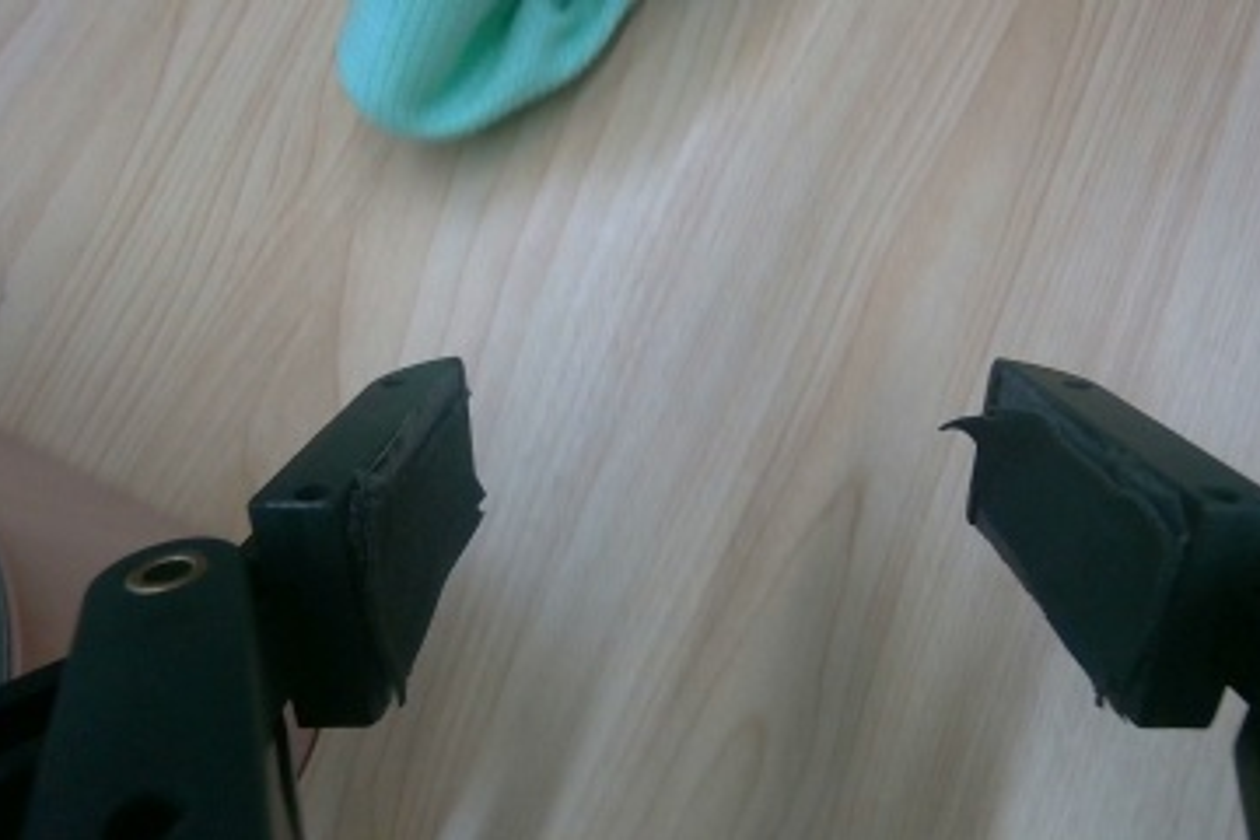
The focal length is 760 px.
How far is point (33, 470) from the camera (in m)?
0.187
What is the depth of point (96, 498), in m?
0.181
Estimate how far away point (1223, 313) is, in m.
0.142
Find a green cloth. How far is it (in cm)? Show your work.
Position in the image: (449, 61)
Edge pixels: (341, 70), (579, 70)
Apparent size = 579 - 341 = 238 px
Physical size: about 5.2 cm
Depth = focal length * physical size / apparent size = 760 * 5.2 / 238 = 16.6 cm
